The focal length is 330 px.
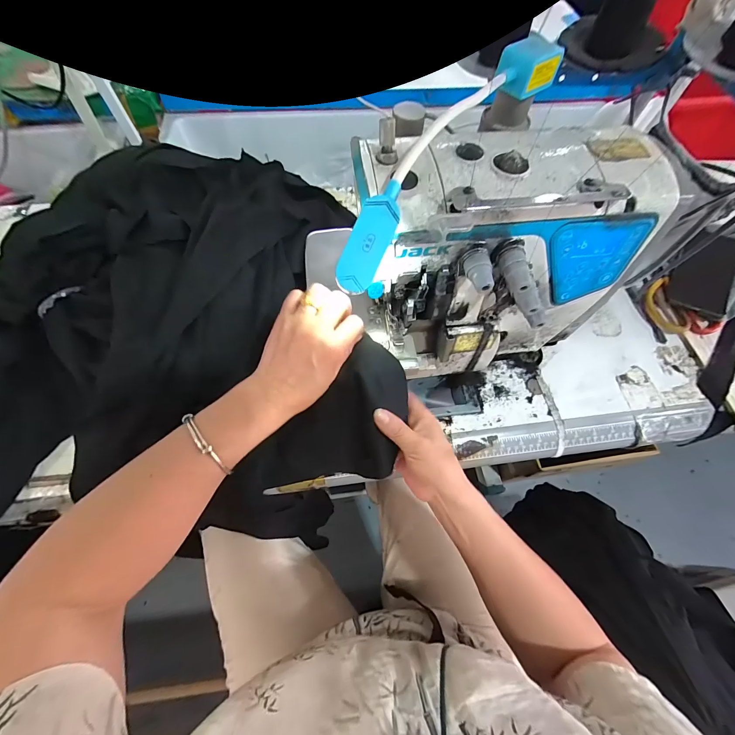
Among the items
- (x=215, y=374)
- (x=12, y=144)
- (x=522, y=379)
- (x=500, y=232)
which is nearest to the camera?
(x=500, y=232)

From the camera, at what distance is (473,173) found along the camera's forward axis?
278 mm

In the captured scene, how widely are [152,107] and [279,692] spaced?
104.0 cm

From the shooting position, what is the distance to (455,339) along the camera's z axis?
37.2cm

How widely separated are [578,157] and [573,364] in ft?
0.915

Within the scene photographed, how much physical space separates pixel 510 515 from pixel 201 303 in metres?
0.713

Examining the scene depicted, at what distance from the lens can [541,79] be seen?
1.060 ft

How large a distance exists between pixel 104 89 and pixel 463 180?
74.5 centimetres

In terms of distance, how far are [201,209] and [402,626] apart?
1.951 ft

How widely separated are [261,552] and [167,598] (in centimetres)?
80.0

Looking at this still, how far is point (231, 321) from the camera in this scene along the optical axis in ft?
1.211

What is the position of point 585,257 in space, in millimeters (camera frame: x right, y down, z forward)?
(211, -106, 317)

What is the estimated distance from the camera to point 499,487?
102.7cm

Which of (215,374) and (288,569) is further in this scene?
(288,569)

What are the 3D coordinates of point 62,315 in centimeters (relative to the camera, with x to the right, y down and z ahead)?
(-33.8, -5.7, 36.5)

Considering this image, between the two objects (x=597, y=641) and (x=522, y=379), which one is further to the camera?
(x=522, y=379)

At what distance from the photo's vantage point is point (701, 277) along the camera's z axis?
0.507m

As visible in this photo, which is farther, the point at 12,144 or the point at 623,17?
the point at 12,144

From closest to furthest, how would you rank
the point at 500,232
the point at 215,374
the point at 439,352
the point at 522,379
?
the point at 500,232, the point at 215,374, the point at 439,352, the point at 522,379

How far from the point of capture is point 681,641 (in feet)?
1.507

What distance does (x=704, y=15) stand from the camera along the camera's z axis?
0.386 m

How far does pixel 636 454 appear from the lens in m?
0.866

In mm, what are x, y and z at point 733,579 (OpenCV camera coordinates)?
(692, 400, 621)
